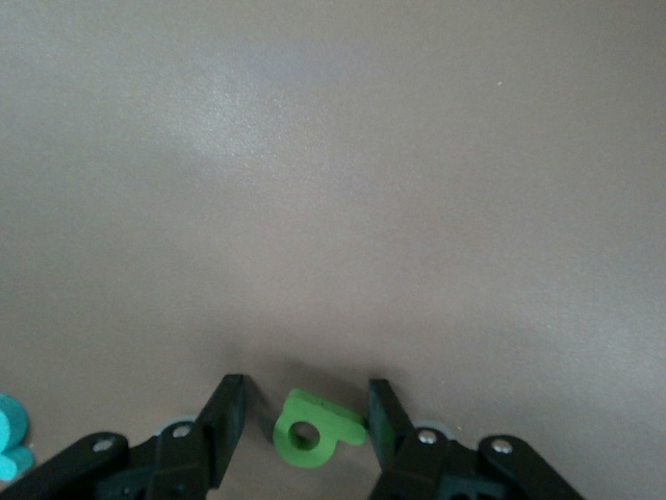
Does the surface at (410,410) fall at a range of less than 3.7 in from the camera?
no
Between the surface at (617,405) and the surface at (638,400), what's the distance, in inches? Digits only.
0.3
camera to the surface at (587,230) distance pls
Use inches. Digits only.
5.9
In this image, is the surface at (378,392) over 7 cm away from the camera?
yes
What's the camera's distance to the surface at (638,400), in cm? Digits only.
14.9
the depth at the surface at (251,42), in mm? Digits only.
159
